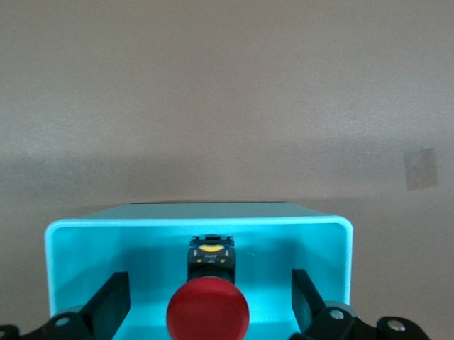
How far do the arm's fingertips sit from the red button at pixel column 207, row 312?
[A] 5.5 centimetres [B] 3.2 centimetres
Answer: [B] 3.2 centimetres
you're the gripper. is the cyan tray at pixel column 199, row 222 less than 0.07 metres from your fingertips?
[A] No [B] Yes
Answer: [B] Yes
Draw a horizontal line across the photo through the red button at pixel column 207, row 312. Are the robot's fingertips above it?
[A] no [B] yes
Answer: [B] yes
